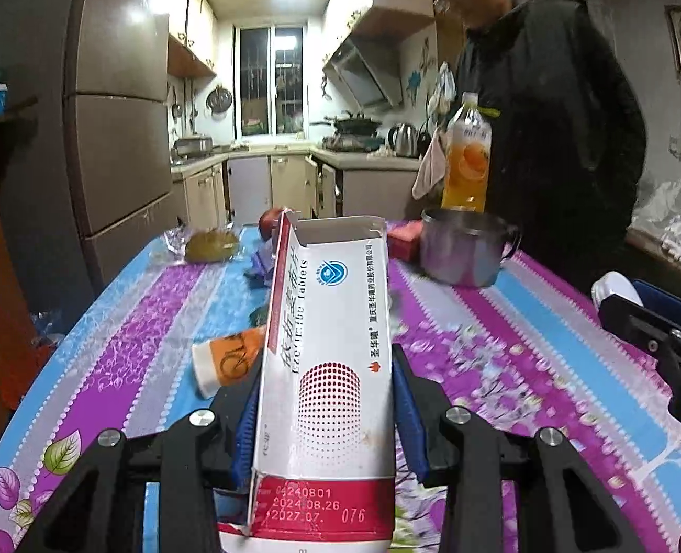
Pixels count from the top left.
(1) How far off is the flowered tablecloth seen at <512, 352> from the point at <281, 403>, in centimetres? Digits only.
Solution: 29.6
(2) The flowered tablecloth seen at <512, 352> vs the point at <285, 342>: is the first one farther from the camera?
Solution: Yes.
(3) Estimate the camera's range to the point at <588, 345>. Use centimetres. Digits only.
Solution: 30.7
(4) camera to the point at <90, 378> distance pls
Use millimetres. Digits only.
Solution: 241
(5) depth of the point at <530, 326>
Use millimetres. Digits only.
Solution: 350
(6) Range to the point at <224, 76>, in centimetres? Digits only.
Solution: 274.8
